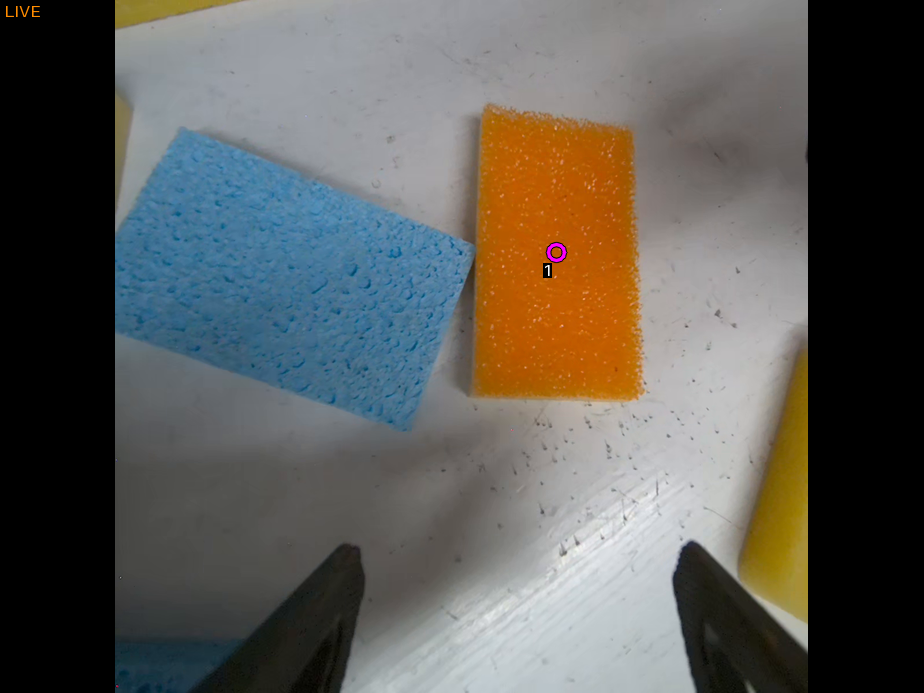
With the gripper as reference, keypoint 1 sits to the right.
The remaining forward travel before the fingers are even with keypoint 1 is 101 mm.
